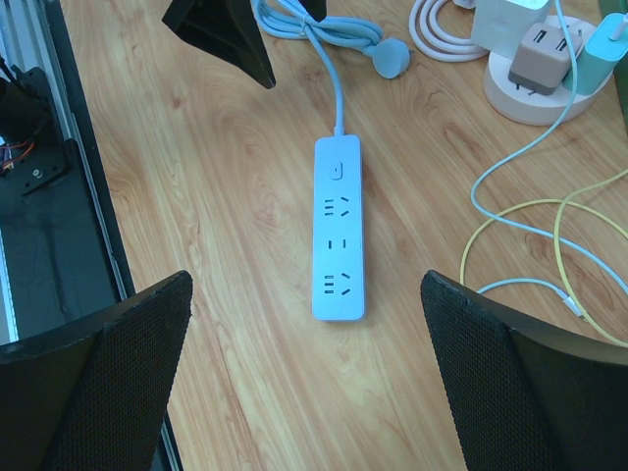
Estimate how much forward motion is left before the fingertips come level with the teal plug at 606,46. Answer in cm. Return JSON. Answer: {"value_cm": 20.9}
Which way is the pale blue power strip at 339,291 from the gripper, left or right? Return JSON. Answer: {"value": "right"}
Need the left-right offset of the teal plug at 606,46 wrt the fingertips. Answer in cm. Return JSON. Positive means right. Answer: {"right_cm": 22.4}
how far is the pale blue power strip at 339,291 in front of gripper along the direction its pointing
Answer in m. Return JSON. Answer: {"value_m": 0.088}
